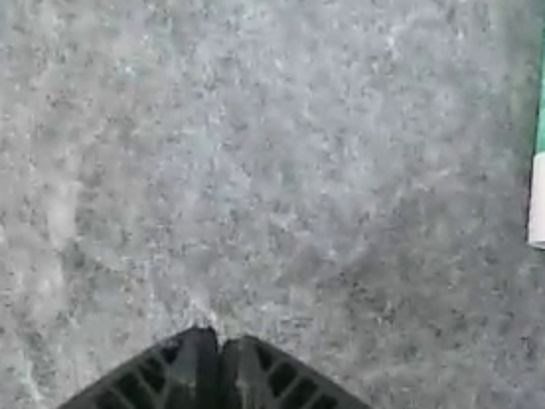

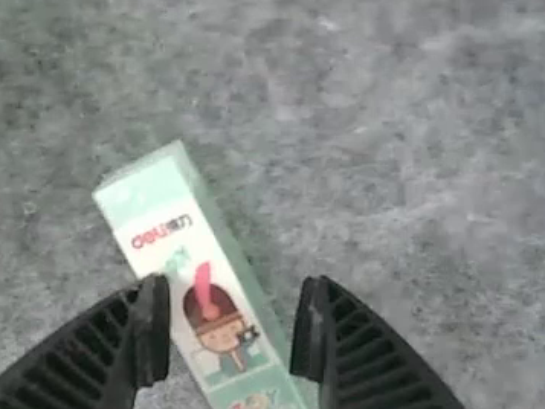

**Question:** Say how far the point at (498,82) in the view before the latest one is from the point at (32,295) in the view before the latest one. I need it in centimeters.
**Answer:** 12.0 cm.

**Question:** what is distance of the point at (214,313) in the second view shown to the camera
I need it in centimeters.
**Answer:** 12.4 cm.

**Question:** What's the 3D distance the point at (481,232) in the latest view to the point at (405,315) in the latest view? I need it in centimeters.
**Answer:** 2.2 cm.

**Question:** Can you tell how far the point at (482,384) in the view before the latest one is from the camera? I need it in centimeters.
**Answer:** 20.8 cm.

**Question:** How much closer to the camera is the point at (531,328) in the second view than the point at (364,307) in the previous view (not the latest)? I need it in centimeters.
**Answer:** 6.3 cm.

